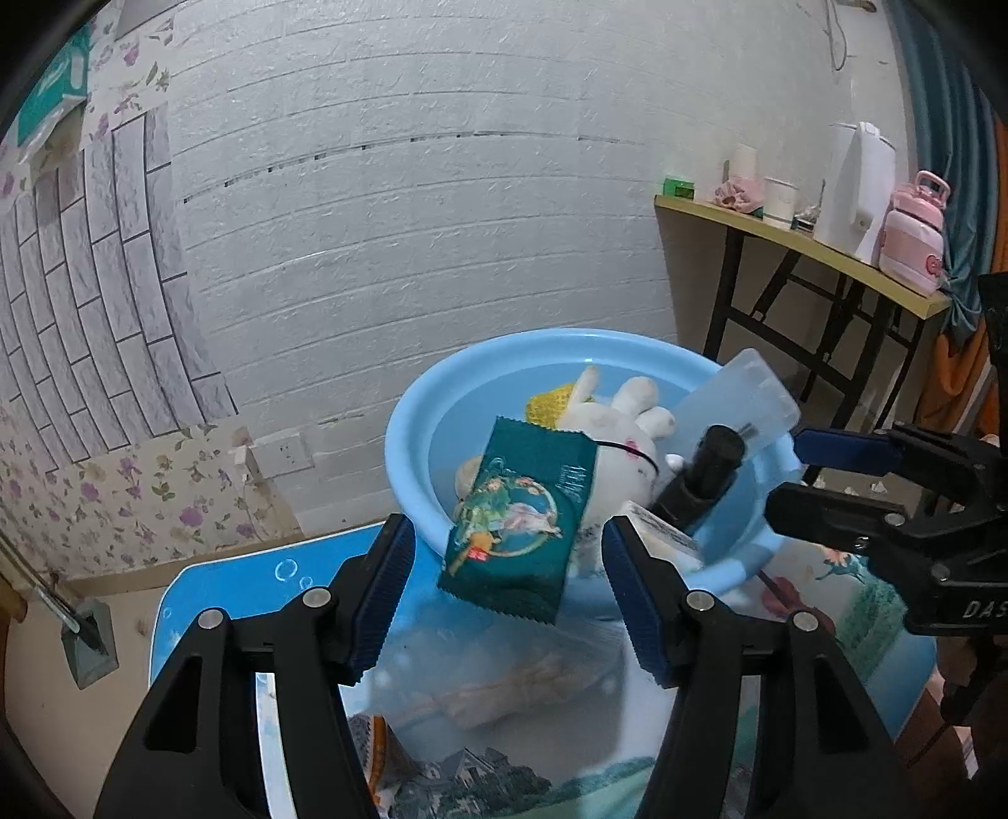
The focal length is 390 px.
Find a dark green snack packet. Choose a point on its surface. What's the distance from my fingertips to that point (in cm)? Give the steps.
Where the fingertips would meet: at (505, 522), depth ≈ 13.1 cm
Dark green snack packet: at (516, 527), depth ≈ 14.2 cm
Ahead = object depth − fingertip depth = 14.2 − 13.1 = 1.1 cm
Right of the fingertips ≈ 0.4 cm
Down from the fingertips ≈ 0.5 cm
Total distance = √(ahead² + right² + down²) = √(1.1² + 0.4² + 0.5²) = 1.3 cm
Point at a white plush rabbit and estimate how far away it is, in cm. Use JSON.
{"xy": [631, 422], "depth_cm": 19.7}
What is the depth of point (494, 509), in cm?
14.8
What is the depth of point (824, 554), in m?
0.220
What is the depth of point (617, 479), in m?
0.178
